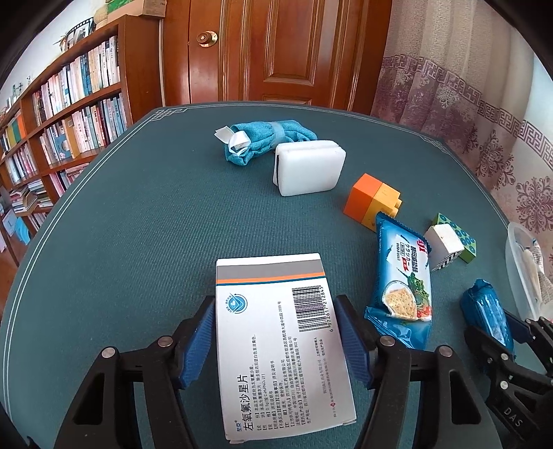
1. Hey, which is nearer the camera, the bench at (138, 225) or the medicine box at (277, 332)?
Should be the medicine box.
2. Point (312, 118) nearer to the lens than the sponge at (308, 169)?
No
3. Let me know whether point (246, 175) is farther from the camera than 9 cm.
Yes
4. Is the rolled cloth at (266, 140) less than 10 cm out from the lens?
No
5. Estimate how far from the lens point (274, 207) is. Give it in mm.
Maybe 184 mm.
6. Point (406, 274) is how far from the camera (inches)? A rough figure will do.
I'd say 5 in.
